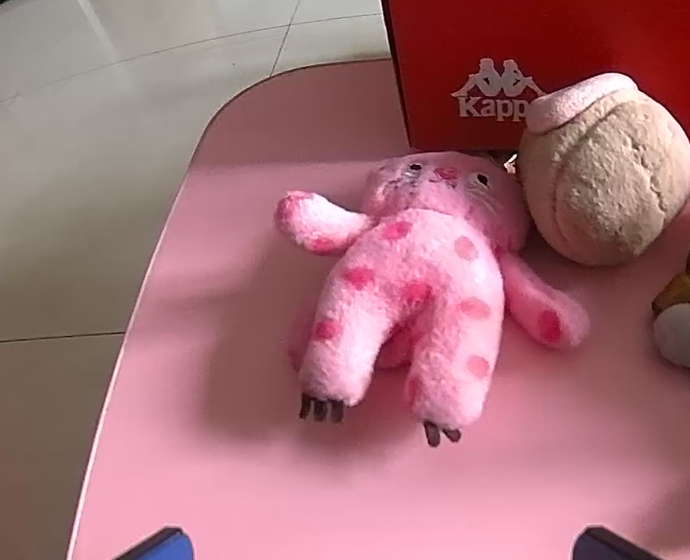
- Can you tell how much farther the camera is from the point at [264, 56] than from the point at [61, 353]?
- Just about 26.5 cm.
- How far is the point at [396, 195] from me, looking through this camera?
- Estimated at 24.6 cm.
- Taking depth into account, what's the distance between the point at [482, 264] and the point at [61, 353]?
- Roughly 55.9 cm.
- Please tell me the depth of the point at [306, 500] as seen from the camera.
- The depth is 21.8 cm.
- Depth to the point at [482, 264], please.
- Estimated at 22.5 cm.
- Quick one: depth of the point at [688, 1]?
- Depth: 21.3 cm.
